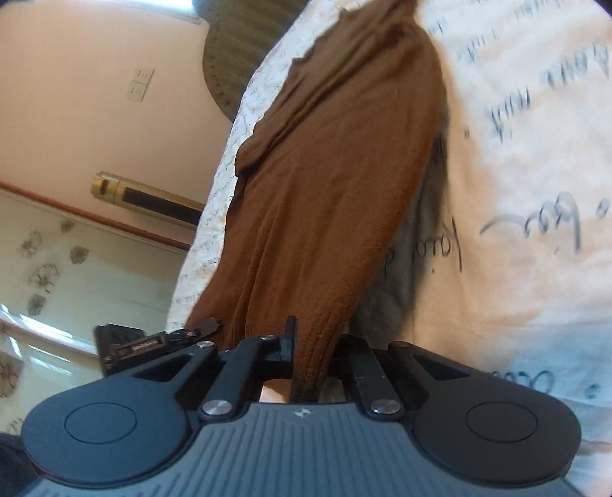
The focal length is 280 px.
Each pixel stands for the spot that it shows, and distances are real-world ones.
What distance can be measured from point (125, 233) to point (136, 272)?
29.7 centimetres

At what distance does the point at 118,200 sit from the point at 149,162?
251 mm

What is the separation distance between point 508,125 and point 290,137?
0.28m

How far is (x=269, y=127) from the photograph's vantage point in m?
0.43

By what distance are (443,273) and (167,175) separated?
1372 millimetres

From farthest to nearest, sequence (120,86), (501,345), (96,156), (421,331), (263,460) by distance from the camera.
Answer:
1. (96,156)
2. (120,86)
3. (421,331)
4. (501,345)
5. (263,460)

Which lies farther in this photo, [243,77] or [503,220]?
[243,77]

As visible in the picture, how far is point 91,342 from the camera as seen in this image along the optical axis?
0.83 metres

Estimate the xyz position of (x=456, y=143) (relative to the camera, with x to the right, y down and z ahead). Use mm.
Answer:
(89, -67, 141)

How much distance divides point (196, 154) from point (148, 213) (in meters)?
0.35

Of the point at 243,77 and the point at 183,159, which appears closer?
the point at 243,77

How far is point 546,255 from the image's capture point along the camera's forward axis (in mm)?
86

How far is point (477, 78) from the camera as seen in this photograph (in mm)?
126

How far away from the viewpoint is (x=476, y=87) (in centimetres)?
12.7

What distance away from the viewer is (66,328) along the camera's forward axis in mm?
795

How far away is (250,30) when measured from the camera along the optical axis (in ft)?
3.07

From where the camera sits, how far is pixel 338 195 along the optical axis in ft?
0.59

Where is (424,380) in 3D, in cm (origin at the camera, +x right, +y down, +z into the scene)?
(3.1, 3.1, 6.4)

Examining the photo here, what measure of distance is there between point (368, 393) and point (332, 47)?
1.411ft

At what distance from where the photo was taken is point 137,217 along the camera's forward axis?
1.33 metres

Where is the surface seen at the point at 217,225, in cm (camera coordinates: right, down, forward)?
(-18.7, -6.8, 59.2)

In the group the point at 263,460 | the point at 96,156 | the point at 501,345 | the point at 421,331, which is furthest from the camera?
the point at 96,156

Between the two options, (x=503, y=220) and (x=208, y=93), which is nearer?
(x=503, y=220)
